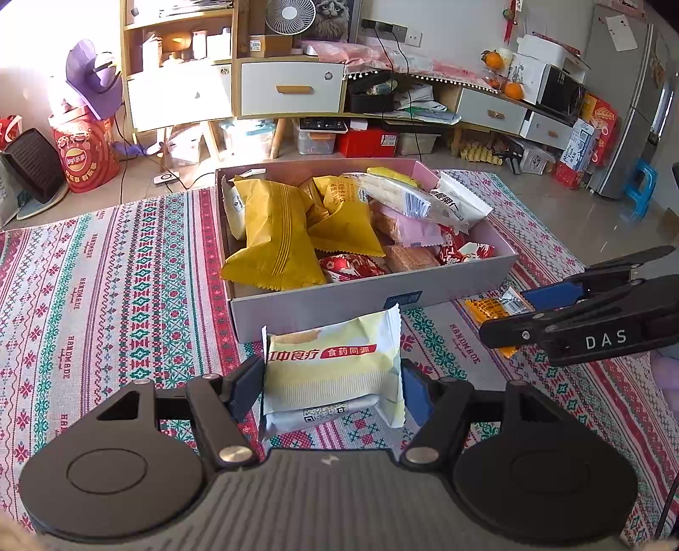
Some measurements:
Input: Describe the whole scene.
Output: A table covered with a colourful patterned cloth holds an open box of wrapped snacks, and a black gripper in front grips a pale packet. A second black gripper reaches in from the right near a small orange packet. Behind the table are white drawers, storage boxes, a small fan and a grey fridge.
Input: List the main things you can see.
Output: Grippers, snack packets, open box, patterned cloth, drawers, fan, fridge, purple hat, blue stool
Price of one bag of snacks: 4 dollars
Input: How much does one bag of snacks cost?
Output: One bag of snacks costs 4 dollars.
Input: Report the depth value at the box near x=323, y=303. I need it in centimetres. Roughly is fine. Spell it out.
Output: twenty-one centimetres
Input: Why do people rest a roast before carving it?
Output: Resting lets the juices settle so the meat stays moist when it is cut.
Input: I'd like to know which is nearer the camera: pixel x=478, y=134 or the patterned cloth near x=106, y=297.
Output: the patterned cloth near x=106, y=297
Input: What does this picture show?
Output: A gripper holds a pale snack packet over a table with a patterned cloth, in front of an open box full of wrapped snacks.
